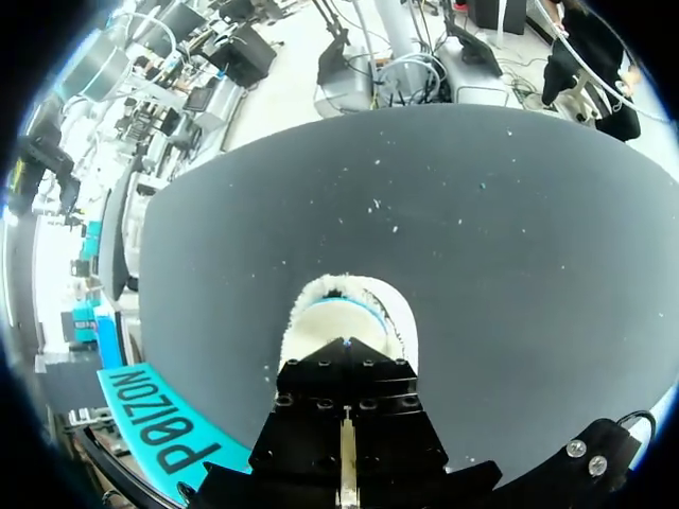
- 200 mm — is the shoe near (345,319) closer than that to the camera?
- yep
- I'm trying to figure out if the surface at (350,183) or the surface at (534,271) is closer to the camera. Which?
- the surface at (534,271)
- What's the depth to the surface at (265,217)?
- approx. 207 mm
